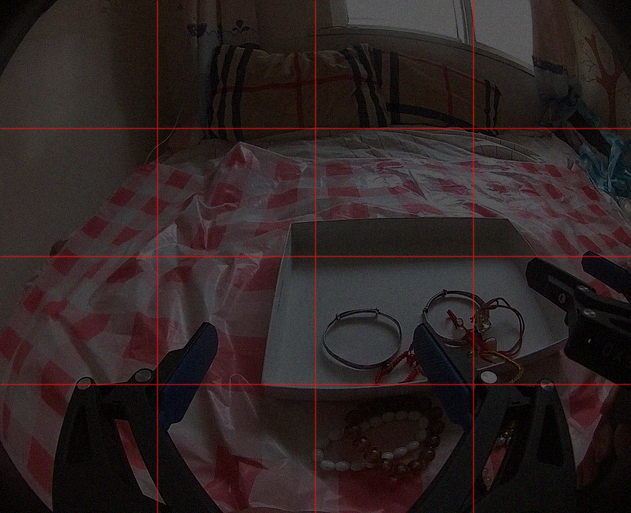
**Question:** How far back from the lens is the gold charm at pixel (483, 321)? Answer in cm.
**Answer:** about 16.5cm

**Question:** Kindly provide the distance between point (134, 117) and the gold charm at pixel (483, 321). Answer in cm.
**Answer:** about 111.0cm

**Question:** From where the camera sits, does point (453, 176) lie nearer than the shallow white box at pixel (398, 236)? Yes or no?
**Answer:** no

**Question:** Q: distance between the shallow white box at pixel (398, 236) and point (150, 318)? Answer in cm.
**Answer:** about 29.0cm

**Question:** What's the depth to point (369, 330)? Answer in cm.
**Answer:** about 20.1cm

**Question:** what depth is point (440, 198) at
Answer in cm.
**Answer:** about 38.0cm

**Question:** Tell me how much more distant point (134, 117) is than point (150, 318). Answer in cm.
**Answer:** about 41.7cm

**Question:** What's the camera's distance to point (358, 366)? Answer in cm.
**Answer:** about 17.4cm

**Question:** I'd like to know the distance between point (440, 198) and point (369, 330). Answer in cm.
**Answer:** about 30.1cm

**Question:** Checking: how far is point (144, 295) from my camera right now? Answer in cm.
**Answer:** about 23.3cm

